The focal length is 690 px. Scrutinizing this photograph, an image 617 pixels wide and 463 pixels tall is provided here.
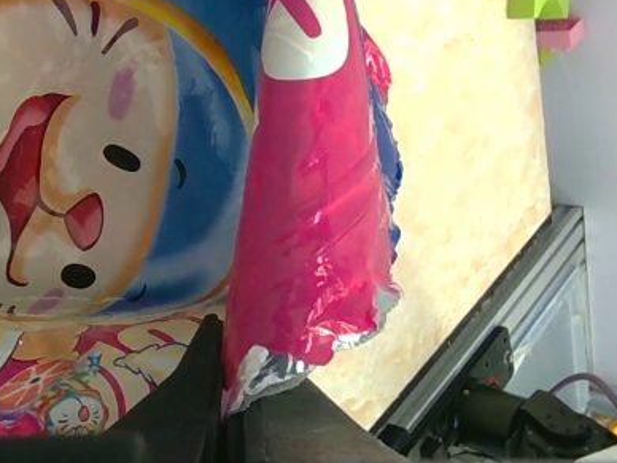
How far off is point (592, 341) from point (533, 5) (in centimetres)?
51.5

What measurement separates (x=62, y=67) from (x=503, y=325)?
2.195ft

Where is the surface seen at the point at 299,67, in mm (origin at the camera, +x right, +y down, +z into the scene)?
(-2, -24, 100)

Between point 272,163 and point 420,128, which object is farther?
point 420,128

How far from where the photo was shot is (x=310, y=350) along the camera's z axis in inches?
3.80

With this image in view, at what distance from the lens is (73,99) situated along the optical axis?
14.5cm

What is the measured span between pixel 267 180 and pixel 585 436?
57.0 centimetres

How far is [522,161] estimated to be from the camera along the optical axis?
73.1 centimetres

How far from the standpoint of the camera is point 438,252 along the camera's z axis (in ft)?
2.060

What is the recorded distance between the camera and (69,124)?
5.76 inches

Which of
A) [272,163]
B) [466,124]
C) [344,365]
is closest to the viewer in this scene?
[272,163]

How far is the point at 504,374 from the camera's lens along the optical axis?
74.8 cm

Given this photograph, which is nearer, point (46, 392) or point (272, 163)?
point (272, 163)

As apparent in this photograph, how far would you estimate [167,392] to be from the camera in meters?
0.096

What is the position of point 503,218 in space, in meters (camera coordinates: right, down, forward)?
(0.195, -0.013, 0.718)

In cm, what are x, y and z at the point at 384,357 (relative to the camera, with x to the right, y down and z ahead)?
(6.2, 10.6, 58.7)

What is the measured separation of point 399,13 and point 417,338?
0.278 meters

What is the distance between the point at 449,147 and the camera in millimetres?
614

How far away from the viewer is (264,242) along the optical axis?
0.098 m

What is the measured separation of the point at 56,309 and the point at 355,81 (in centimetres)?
9.0

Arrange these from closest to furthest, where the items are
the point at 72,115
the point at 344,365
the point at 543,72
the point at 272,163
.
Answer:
the point at 272,163, the point at 72,115, the point at 344,365, the point at 543,72

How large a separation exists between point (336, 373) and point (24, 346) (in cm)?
40.8
